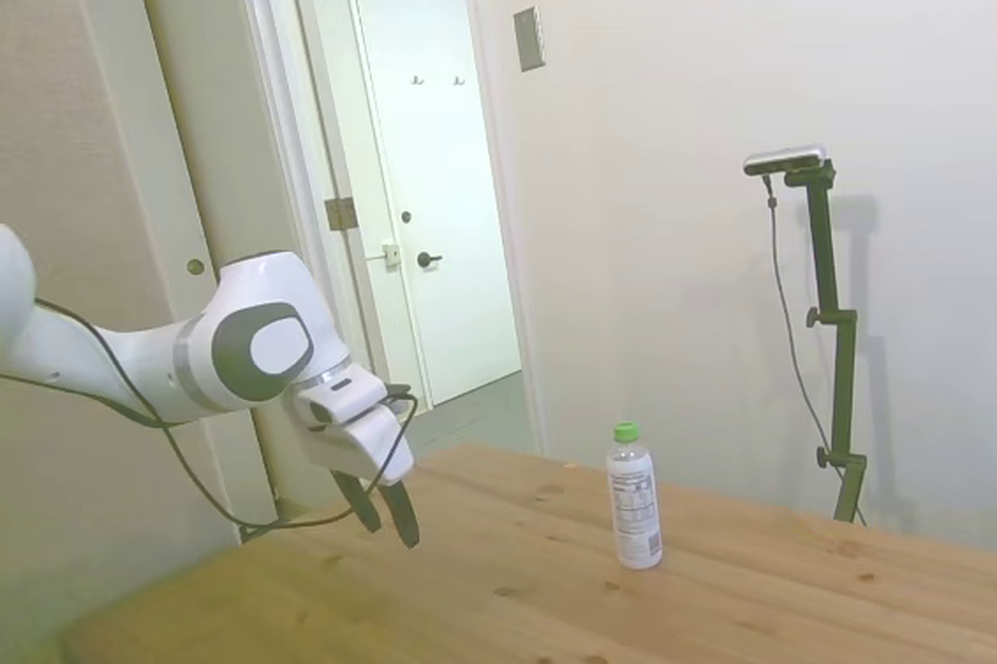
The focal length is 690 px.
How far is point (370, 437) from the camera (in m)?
0.692
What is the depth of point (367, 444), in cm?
68.9
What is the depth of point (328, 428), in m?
0.714
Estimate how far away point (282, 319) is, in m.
0.649
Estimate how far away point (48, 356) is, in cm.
57.1
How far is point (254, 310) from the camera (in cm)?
63.6
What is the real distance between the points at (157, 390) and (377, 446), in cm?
20.3
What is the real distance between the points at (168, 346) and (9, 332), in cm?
16.5
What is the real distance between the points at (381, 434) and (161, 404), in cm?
20.0
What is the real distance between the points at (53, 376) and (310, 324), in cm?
21.5
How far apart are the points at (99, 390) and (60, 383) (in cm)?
3.5
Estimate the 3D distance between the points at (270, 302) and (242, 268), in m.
0.044
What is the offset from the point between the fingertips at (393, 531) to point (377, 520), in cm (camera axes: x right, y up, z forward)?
-2.7, 0.6, 3.0
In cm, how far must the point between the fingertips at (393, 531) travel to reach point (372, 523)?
4.1
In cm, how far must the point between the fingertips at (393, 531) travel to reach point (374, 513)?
4.3
